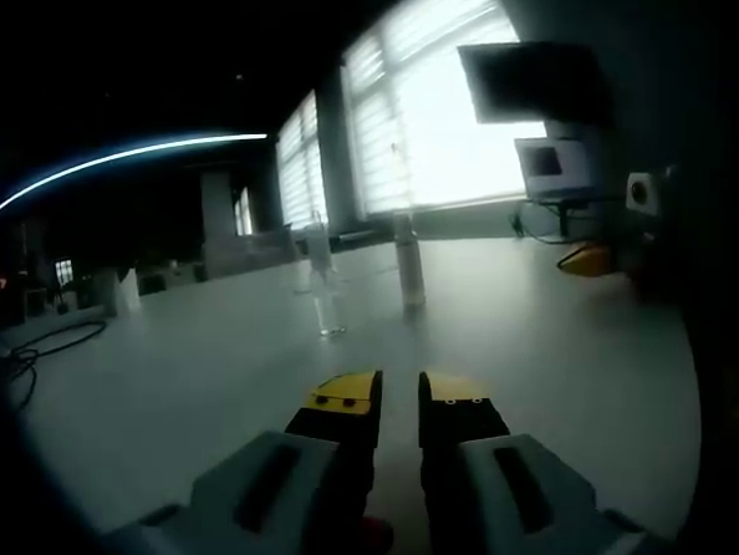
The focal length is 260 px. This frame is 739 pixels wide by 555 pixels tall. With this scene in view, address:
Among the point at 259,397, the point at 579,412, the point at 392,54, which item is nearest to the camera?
the point at 579,412

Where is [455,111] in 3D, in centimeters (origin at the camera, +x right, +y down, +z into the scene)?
(51.0, -99.7, 130.7)

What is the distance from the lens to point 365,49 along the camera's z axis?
1774 millimetres

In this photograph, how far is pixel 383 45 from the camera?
158.5 centimetres

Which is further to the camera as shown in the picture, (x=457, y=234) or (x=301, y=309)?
(x=457, y=234)

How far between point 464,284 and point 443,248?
45.6cm

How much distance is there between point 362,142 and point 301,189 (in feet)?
5.059

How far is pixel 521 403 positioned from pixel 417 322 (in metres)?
0.165

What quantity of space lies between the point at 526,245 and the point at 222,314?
0.740m

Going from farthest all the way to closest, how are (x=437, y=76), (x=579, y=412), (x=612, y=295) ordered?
(x=437, y=76) > (x=612, y=295) > (x=579, y=412)

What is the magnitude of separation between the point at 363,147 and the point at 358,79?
0.724 meters

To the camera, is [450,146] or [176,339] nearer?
[176,339]

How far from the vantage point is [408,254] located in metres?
0.316

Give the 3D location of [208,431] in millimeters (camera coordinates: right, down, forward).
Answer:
(-108, 103, 130)

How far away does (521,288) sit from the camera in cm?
31.9

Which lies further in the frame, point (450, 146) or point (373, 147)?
point (373, 147)

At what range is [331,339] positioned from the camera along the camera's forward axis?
0.272 m

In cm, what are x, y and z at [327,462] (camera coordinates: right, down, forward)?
(-1.1, 4.7, 5.5)

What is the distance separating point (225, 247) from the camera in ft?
3.351

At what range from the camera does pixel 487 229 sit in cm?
140.0

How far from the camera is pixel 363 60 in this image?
183.5 centimetres

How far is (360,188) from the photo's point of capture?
229.9cm

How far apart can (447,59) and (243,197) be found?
4518 mm
